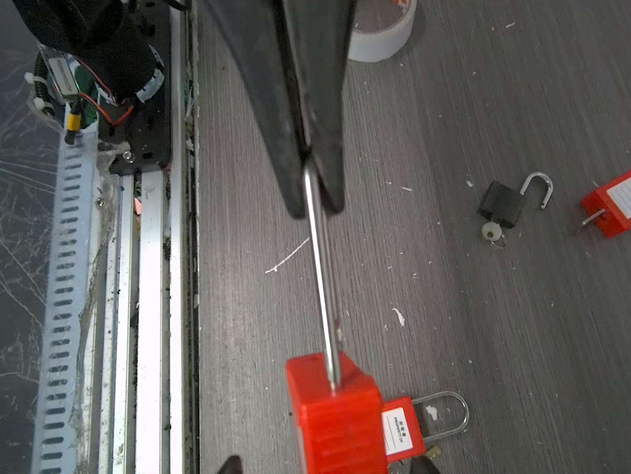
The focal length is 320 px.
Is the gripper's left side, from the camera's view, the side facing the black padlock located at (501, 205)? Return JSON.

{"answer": "no"}

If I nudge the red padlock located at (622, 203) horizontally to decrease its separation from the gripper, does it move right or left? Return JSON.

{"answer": "left"}

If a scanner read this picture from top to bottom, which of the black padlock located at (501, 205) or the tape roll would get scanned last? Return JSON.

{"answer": "the black padlock"}

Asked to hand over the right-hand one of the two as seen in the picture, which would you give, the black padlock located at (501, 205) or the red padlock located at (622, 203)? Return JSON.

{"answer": "the red padlock"}

